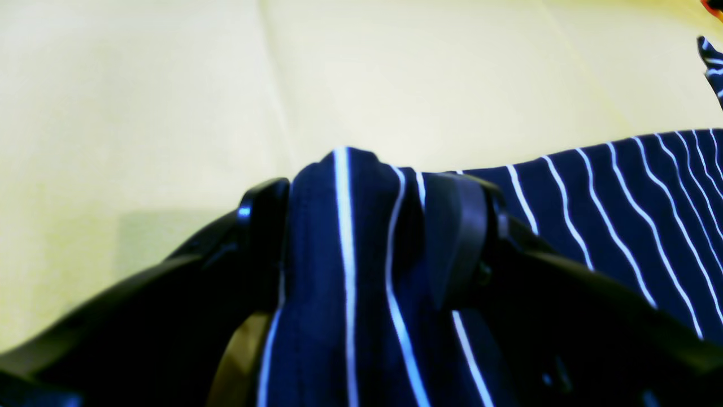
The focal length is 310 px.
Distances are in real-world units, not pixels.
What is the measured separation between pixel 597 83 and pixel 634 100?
0.04m

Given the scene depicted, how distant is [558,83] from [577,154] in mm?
54

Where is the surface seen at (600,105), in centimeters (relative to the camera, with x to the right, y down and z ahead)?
(15.9, -6.9, 20.7)

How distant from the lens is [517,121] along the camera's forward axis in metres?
0.18

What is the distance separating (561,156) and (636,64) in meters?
0.15

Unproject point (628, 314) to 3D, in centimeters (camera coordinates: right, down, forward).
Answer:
(4.5, 1.9, 5.2)

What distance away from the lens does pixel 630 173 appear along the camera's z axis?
0.632 feet

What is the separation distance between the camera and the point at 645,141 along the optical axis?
20.7 centimetres

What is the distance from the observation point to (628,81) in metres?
0.23

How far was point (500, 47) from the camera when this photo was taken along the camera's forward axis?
19.6cm

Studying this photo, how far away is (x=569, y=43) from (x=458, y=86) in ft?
0.40

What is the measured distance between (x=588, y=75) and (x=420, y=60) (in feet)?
0.45

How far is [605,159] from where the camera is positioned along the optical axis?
0.19 meters

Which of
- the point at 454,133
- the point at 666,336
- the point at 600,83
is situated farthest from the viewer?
the point at 600,83

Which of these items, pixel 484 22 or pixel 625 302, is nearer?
pixel 625 302

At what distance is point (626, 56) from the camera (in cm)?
24.3

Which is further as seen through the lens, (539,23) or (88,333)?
(539,23)

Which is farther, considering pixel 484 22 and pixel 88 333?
pixel 484 22

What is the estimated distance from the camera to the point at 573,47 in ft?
0.73

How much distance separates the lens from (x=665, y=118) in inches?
8.94

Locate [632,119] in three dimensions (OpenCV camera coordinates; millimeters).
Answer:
(187, -61, 214)

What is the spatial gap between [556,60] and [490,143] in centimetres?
10.5

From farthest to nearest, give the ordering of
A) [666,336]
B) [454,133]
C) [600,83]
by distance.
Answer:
[600,83] → [454,133] → [666,336]
